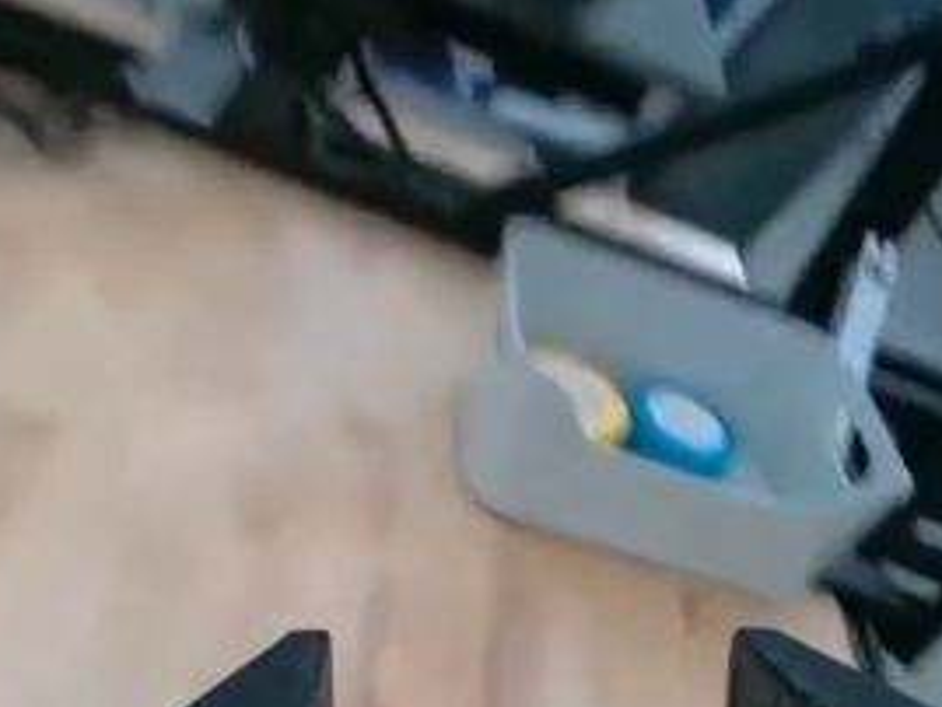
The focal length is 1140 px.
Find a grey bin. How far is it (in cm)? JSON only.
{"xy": [751, 530], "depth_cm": 51.0}
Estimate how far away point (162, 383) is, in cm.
50.8
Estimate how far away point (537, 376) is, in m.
0.481
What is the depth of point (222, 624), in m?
0.414
